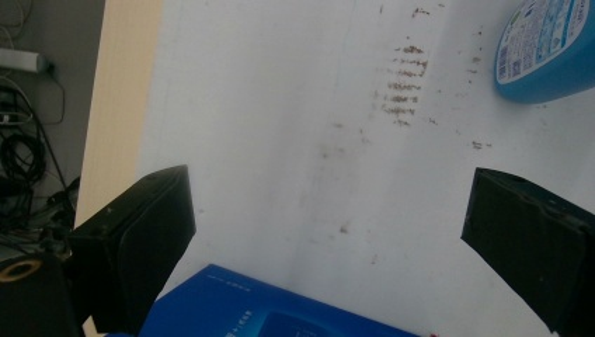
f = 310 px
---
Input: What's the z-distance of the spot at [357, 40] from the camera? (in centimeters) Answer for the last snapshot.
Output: 28.6
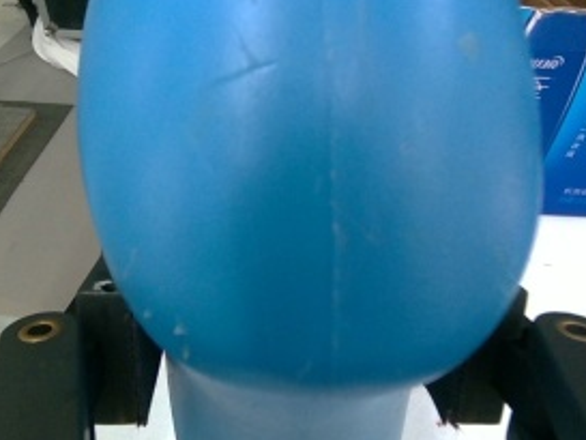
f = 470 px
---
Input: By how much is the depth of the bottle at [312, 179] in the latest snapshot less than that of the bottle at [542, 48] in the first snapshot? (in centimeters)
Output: 14.3
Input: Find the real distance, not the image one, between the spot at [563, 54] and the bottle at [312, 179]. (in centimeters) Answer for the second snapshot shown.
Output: 32.2
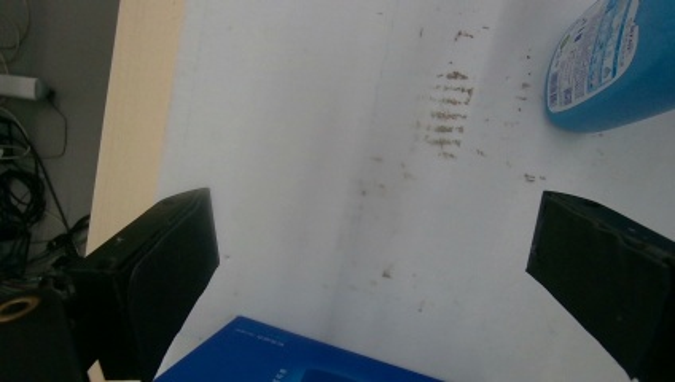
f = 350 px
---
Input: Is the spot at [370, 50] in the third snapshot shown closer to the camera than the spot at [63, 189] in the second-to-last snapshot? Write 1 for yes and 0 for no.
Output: 1
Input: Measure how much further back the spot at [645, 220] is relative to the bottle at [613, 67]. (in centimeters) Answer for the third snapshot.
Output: 8.4
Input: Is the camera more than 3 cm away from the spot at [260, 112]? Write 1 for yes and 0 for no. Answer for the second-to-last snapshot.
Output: 1
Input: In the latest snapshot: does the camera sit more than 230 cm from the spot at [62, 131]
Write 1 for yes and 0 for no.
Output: 0
